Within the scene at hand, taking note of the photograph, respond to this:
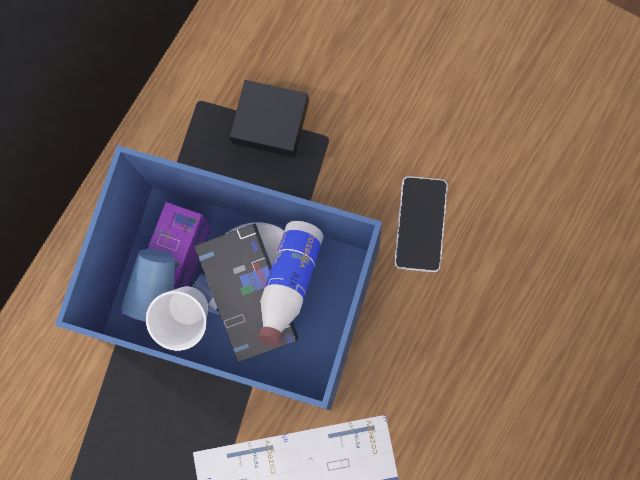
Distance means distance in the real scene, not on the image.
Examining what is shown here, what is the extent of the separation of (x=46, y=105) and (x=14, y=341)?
49.9 centimetres

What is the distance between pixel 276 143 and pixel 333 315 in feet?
0.921

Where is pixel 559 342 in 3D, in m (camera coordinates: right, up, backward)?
(0.365, -0.156, -1.549)

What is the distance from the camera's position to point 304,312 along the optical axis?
61.79 inches

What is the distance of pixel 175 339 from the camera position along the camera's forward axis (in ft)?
4.514

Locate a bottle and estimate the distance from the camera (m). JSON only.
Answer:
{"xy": [288, 279], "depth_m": 1.362}

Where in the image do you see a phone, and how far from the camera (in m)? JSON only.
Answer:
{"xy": [421, 224], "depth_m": 1.581}

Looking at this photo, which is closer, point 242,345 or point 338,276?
point 242,345

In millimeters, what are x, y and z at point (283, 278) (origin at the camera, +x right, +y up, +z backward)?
(-49, -52, -1363)

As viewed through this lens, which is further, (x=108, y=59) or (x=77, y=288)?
(x=108, y=59)

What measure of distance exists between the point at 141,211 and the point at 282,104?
0.277 metres

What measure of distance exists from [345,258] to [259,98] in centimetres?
28.4

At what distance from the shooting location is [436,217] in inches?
62.29

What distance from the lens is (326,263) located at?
158.2 centimetres

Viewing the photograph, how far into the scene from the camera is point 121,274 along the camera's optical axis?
5.194 feet

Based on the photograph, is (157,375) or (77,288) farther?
(157,375)

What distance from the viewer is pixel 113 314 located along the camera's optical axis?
5.186ft

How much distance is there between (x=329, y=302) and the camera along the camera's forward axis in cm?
157.1

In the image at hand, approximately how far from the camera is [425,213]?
158.4 centimetres
